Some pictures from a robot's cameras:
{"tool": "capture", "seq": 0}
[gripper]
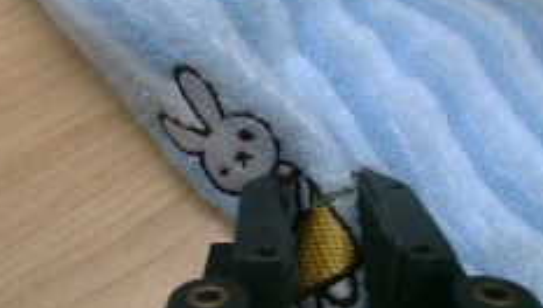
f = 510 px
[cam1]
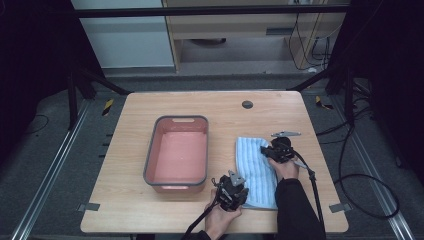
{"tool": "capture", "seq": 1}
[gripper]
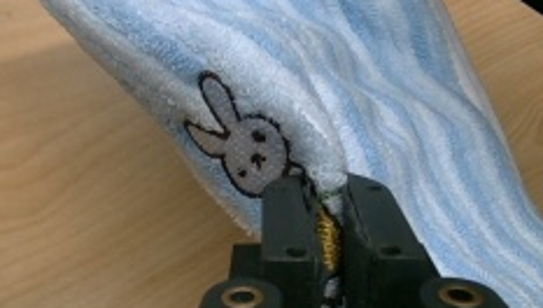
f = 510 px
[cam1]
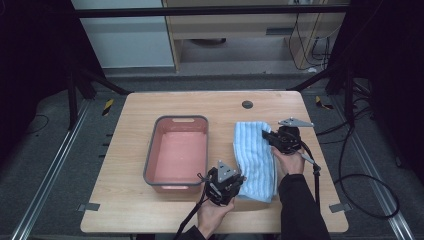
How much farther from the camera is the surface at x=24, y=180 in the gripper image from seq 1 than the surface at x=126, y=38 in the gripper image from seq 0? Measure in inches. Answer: 4.0 inches
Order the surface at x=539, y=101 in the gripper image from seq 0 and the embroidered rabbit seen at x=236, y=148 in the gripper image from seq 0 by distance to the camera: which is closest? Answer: the embroidered rabbit seen at x=236, y=148 in the gripper image from seq 0
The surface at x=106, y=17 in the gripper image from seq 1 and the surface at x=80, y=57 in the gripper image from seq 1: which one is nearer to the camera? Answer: the surface at x=106, y=17 in the gripper image from seq 1
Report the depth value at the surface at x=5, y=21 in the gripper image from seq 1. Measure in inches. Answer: 10.3 inches
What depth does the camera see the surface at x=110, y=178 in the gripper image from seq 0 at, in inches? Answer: 4.6 inches
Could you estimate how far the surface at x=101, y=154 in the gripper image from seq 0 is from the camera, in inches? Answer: 4.7 inches
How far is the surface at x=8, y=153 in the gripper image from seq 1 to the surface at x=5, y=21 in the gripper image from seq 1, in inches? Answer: 3.5 inches
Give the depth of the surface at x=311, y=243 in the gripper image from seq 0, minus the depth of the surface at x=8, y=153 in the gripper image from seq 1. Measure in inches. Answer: -4.7 inches
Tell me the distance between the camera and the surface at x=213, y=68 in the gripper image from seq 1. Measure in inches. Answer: 4.2 inches
